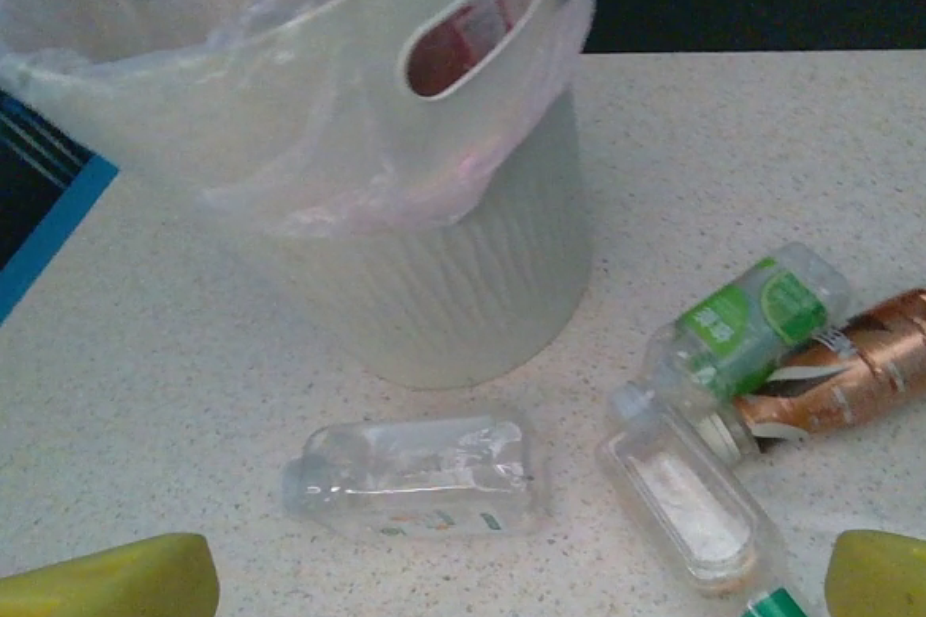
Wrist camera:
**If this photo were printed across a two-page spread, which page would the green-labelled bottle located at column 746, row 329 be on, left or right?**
Right

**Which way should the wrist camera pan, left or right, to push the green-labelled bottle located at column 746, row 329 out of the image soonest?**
Left

